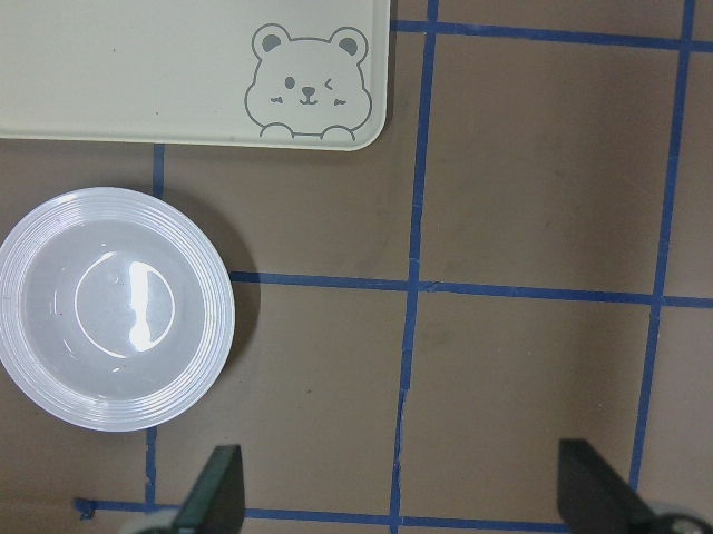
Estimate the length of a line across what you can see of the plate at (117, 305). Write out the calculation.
Actual size ≈ 22.3 cm
Opposite edges: (117, 188), (117, 431)
Size in pixels = 431 - 188 = 243 px
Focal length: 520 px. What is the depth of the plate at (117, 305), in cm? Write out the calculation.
Distance = focal length * actual size / size in pixels = 520 * 22.3 / 243 = 47.7 cm
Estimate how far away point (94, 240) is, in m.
0.470
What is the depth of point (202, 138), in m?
0.477
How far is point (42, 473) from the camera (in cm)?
51.4
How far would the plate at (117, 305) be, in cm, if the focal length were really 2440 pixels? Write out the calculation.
Distance = focal length * actual size / size in pixels = 2440 * 22.3 / 243 = 223.9 cm
